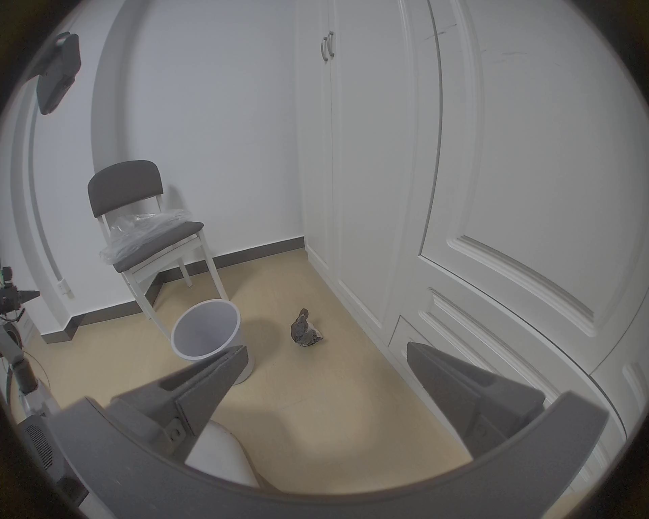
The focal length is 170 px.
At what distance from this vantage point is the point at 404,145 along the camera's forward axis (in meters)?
0.298

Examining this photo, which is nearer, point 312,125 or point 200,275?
point 312,125

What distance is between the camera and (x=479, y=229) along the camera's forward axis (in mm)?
216

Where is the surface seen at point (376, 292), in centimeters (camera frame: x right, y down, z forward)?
(16.3, 10.2, 52.8)

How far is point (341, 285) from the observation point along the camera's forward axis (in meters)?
0.753

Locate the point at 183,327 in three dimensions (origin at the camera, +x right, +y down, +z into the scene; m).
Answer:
(-0.454, 0.219, 0.448)

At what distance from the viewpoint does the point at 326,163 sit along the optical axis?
614 mm

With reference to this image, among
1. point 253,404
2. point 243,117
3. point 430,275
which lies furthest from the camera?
point 243,117

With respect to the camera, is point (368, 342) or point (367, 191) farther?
point (368, 342)

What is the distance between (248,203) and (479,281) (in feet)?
3.846

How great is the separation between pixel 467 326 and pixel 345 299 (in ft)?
1.793

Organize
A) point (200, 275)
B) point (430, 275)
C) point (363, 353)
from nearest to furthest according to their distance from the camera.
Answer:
point (430, 275) < point (363, 353) < point (200, 275)

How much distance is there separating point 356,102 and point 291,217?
915 mm

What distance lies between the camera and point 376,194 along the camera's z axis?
425mm

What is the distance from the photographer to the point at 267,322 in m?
0.750

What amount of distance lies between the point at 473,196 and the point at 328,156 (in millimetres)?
517

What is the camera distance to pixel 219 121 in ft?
2.412

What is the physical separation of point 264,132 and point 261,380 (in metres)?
1.250

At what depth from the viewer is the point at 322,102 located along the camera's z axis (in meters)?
0.504

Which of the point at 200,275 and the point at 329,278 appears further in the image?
the point at 200,275

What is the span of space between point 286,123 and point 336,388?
4.455 feet

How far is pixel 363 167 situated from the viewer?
43.7 centimetres

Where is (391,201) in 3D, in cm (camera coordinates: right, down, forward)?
(15.6, -13.7, 38.2)
